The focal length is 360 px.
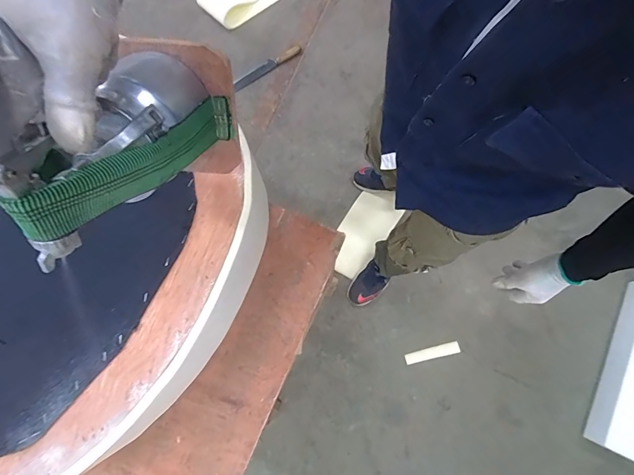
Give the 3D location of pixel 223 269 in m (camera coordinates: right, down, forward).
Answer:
(-0.116, 0.040, 0.448)

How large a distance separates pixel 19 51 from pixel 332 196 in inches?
50.17

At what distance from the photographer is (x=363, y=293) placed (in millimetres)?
1298

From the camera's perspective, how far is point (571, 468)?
1.244 metres

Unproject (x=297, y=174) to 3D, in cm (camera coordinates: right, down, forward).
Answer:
(-8.0, -25.4, 144.9)

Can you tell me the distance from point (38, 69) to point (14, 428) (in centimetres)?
42.0

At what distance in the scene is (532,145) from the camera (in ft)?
0.821

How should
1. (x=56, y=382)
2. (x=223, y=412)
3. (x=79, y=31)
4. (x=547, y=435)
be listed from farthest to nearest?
(x=547, y=435) → (x=223, y=412) → (x=56, y=382) → (x=79, y=31)

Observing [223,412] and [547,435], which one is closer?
[223,412]

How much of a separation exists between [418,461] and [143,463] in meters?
1.032

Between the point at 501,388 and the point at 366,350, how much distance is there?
0.489 m

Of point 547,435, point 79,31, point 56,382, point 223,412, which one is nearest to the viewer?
point 79,31

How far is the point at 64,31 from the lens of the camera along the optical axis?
188 mm

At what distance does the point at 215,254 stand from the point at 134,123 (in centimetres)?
21.8

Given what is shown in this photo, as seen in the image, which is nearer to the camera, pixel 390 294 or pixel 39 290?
pixel 39 290

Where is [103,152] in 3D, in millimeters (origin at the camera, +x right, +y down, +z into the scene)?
(-151, -60, 253)

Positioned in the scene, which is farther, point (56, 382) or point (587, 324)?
point (587, 324)

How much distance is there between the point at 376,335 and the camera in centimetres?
131.5

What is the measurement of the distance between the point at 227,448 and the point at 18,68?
546 mm

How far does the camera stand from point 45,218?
0.219 meters

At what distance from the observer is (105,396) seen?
41.6 centimetres

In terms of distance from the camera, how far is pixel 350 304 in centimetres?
133.8

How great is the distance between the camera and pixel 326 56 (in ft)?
5.183
